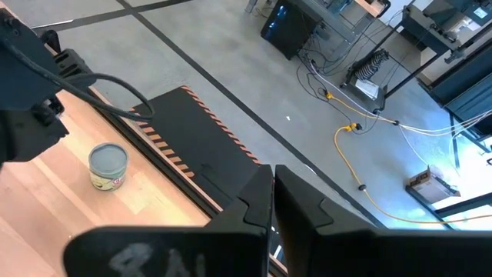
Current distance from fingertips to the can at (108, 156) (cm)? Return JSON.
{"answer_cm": 43.0}
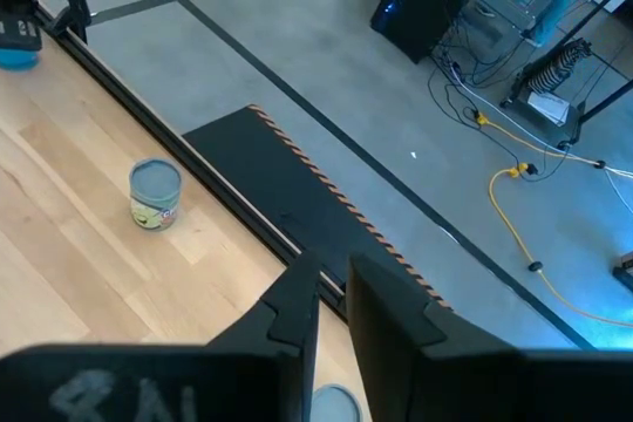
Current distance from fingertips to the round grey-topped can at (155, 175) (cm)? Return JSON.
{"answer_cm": 41.8}
